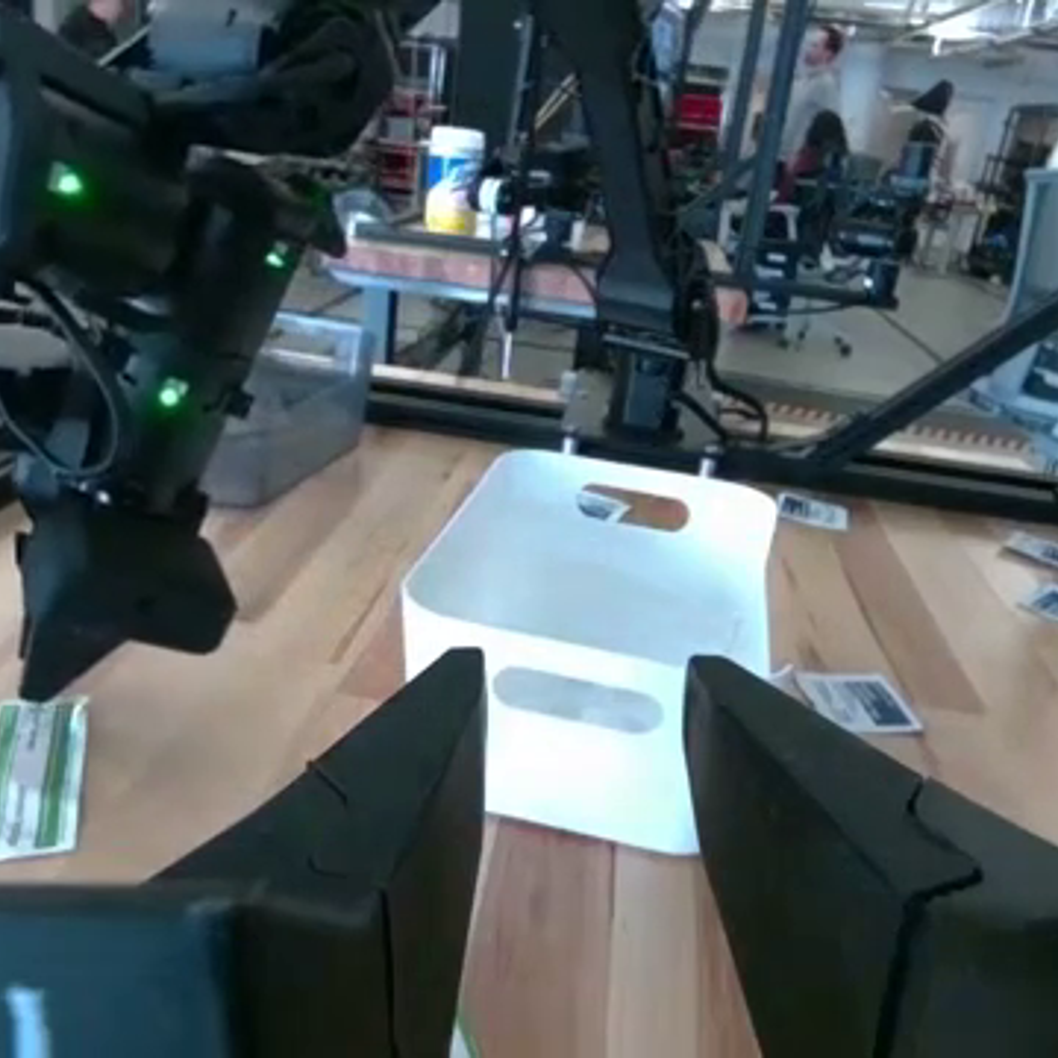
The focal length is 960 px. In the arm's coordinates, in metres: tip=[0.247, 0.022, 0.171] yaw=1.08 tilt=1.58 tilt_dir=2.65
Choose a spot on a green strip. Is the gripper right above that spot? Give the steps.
Green strip: at (4, 709)
Where the gripper would land: below the image
Gap right in the image ≈ -0.201 m
Gap up in the image ≈ 0.237 m
Image right, in the arm's axes = (cos(yaw), sin(yaw)) = (cos(1.08), sin(1.08)) = (0.471, 0.882)
Image up, in the arm's axes = (-sin(yaw), cos(yaw)) = (-0.882, 0.471)
Move = gap right · image right + gap up · image up = -0.201 · (0.471, 0.882) + 0.237 · (-0.882, 0.471) = (-0.304, -0.066) m
Goal = tip + move = (0.247, 0.022) + (-0.304, -0.066) = (-0.057, -0.044) m
Length of the move = √((-0.304)² + (-0.066)²) = 0.311 m
Lined up (within 0.02 m)? 0.311 ≥ 0.02, so no
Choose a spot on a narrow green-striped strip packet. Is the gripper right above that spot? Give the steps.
Narrow green-striped strip packet: at (24, 821)
Where the gripper would land: below the image
Gap right in the image ≈ -0.164 m
Gap up in the image ≈ 0.178 m
Image right, in the arm's axes = (cos(yaw), sin(yaw)) = (cos(1.08), sin(1.08)) = (0.471, 0.882)
Image up, in the arm's axes = (-sin(yaw), cos(yaw)) = (-0.882, 0.471)
Move = gap right · image right + gap up · image up = -0.164 · (0.471, 0.882) + 0.178 · (-0.882, 0.471) = (-0.234, -0.061) m
Goal = tip + move = (0.247, 0.022) + (-0.234, -0.061) = (0.013, -0.039) m
Length of the move = √((-0.234)² + (-0.061)²) = 0.242 m
Lined up (within 0.02 m)? 0.242 ≥ 0.02, so no
